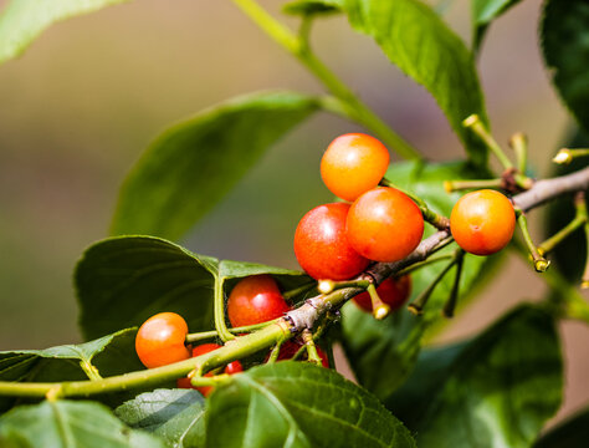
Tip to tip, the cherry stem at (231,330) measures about 1.2 centimeters.
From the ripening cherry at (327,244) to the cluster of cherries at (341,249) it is 0.2 centimeters.
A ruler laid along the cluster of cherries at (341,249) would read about 5.0 centimeters.
